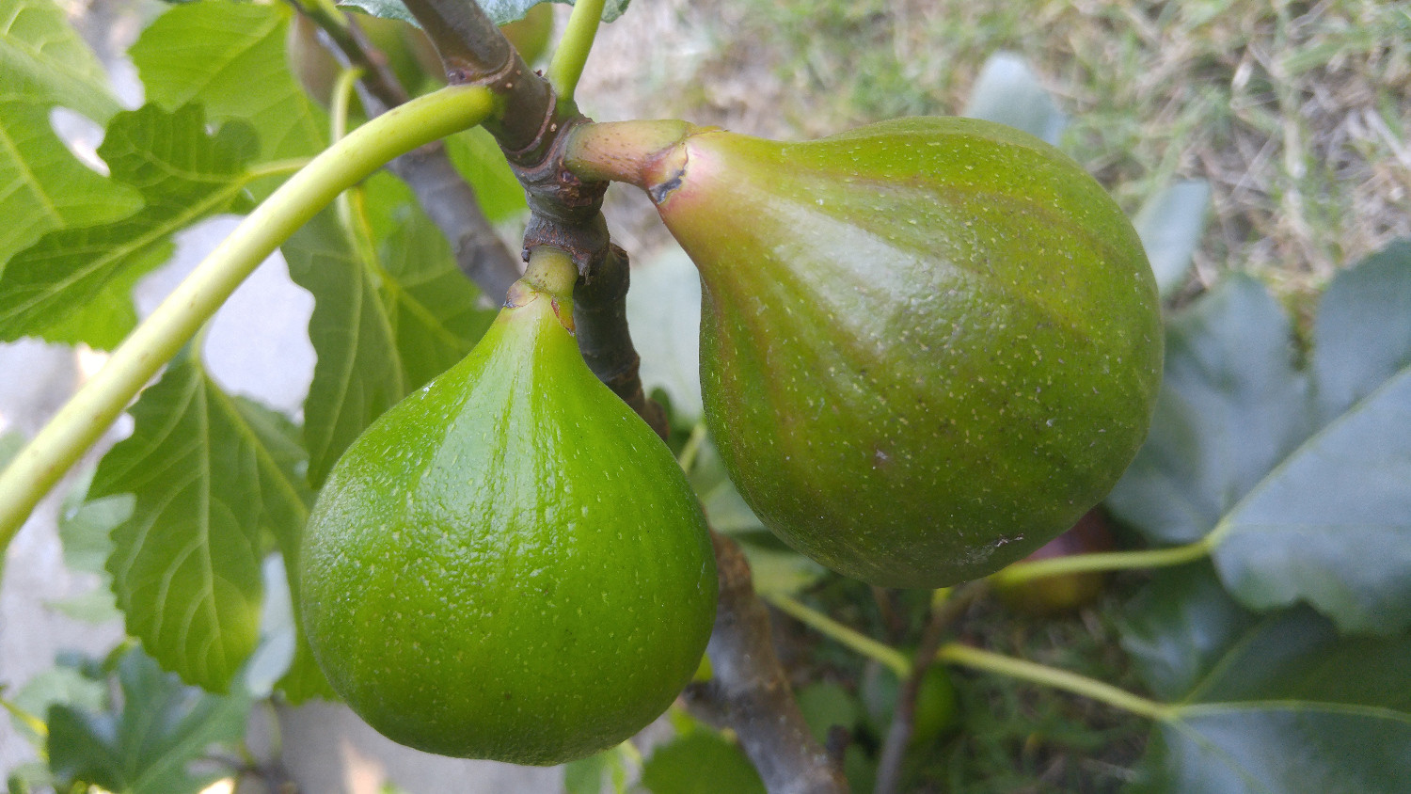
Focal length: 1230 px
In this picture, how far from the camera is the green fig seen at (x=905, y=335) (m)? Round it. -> The green fig seen at (x=905, y=335) sits about 0.14 m away.
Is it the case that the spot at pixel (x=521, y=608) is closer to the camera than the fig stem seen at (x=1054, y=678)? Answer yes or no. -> yes
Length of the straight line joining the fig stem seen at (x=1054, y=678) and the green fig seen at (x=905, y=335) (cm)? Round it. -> Close to 14 cm.
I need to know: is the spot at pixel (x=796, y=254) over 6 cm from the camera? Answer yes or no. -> yes
